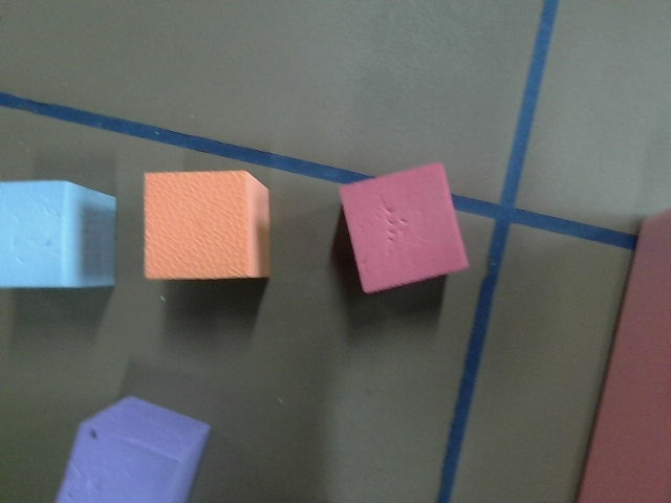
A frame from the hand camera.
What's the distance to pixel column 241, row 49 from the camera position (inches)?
13.2 in, roughly.

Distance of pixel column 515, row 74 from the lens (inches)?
I'd estimate 12.9 in.

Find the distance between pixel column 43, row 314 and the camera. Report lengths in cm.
That's 33.6 cm.

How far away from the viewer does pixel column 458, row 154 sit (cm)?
About 32.6 cm.

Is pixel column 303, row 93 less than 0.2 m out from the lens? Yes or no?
No.

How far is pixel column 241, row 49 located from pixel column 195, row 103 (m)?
That's roughly 0.049 m.

